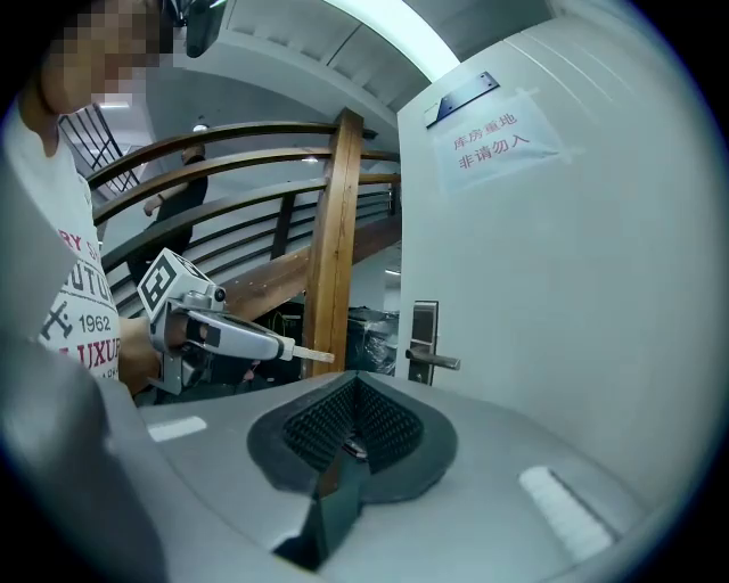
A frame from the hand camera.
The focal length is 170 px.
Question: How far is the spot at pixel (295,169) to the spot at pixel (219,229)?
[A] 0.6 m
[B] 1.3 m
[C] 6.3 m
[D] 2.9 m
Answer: [B]

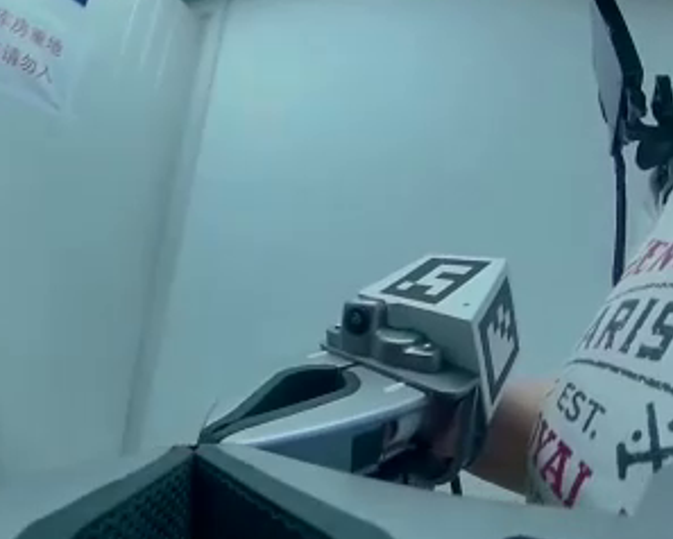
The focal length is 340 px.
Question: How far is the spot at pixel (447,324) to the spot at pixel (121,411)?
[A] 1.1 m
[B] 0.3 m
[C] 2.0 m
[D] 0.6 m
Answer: [A]

